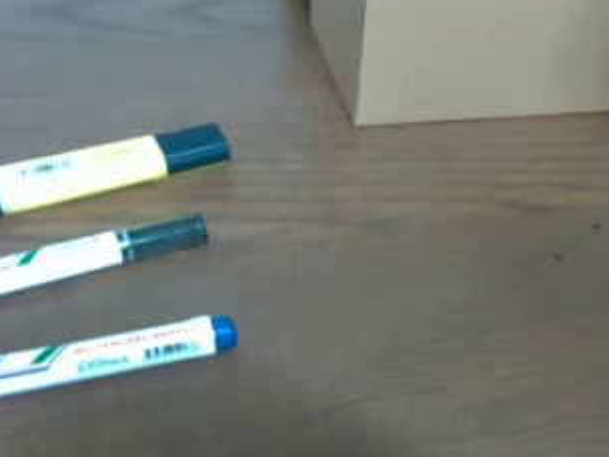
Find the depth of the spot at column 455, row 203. 0.351 m
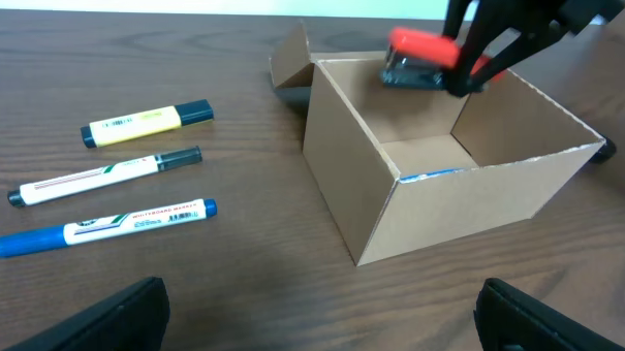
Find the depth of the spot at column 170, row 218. 0.250 m
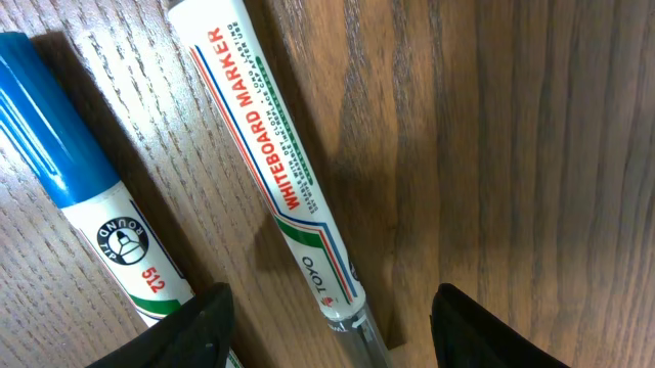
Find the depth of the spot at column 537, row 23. 0.089 m
